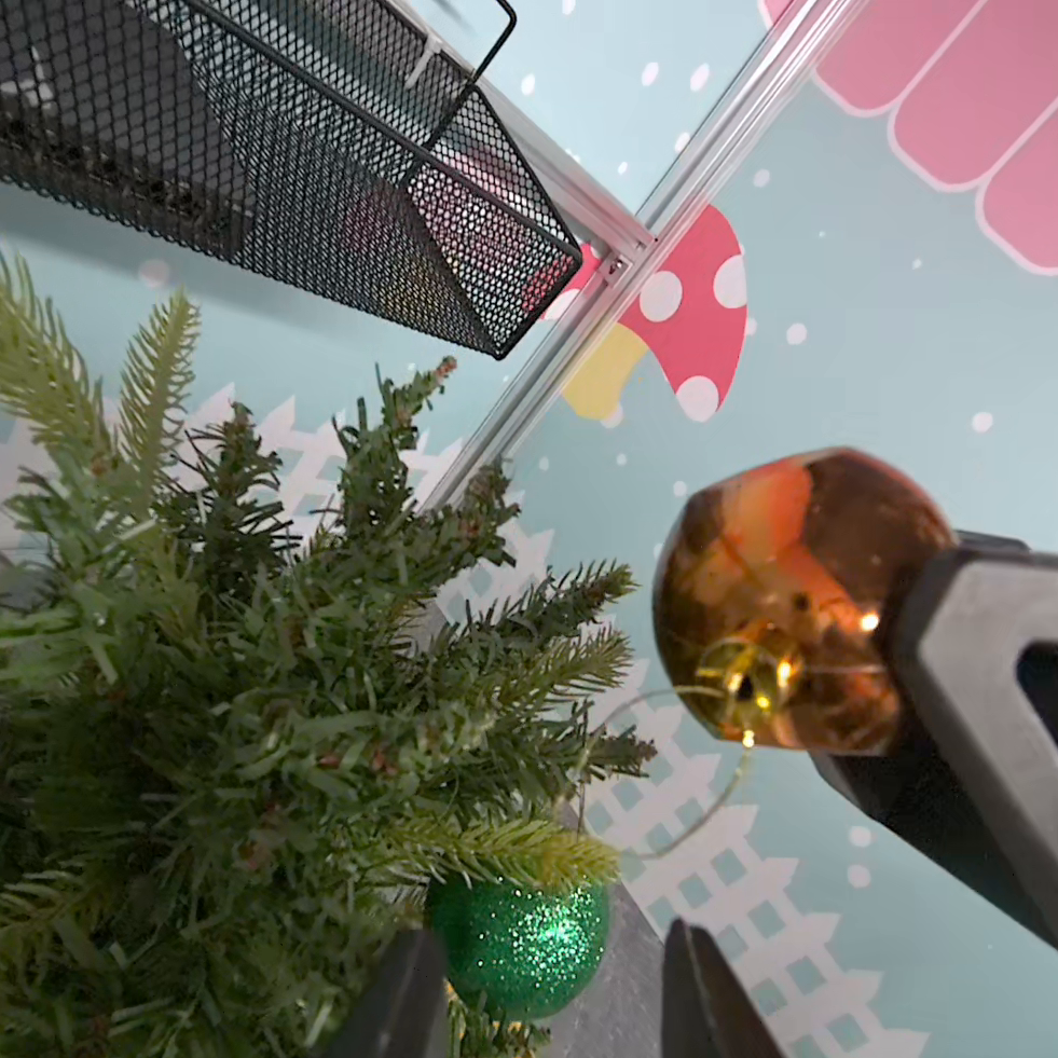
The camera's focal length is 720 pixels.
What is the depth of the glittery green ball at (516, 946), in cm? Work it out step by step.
Physical size ≈ 3.5 cm
Endpoints: (513, 1019), (519, 887)
Size in pixels = √((519 - 513)² + (1019 - 887)²) = 132 px
Depth = focal length × physical size / size in pixels = 720 × 3.5 / 132 = 19.1 cm
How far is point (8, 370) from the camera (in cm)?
14.4
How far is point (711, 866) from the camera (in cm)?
77.8
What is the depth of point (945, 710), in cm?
9.2
